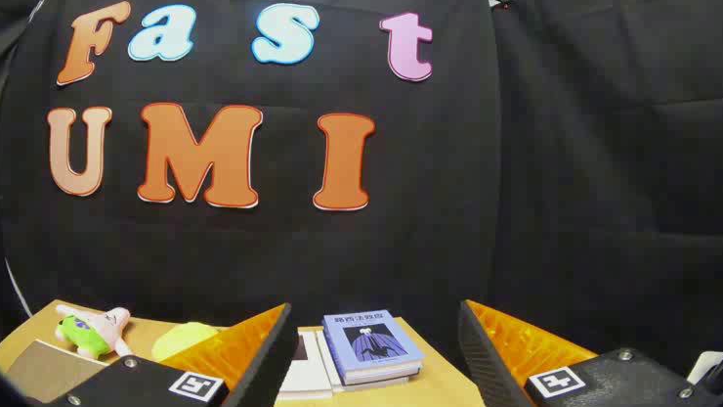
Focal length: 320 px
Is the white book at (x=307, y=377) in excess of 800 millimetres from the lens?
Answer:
no
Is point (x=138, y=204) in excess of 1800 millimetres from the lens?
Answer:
no
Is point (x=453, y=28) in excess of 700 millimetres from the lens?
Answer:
yes
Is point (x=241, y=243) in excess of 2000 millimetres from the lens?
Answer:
no
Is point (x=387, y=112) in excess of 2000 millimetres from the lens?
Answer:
no
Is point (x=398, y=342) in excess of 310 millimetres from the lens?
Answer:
yes
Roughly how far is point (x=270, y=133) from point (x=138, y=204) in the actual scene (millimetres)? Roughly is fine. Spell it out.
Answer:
four hundred ninety-one millimetres
